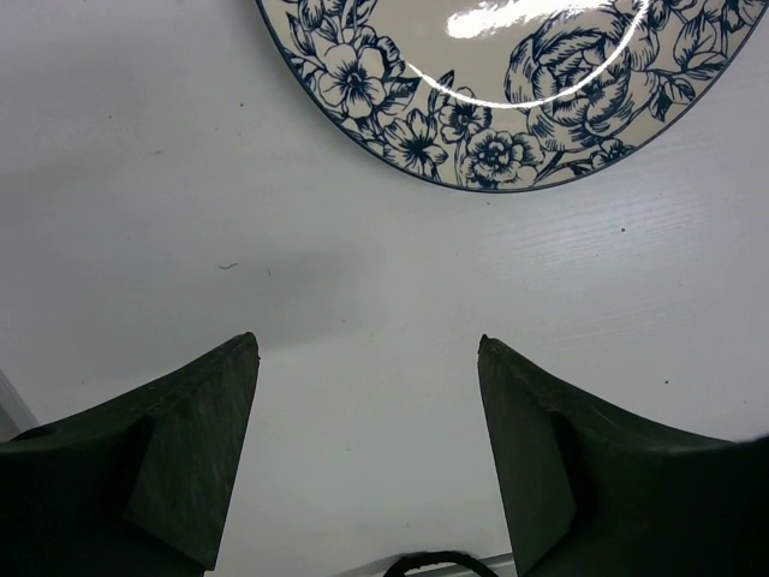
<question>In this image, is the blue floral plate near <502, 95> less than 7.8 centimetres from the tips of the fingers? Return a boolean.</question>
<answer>False</answer>
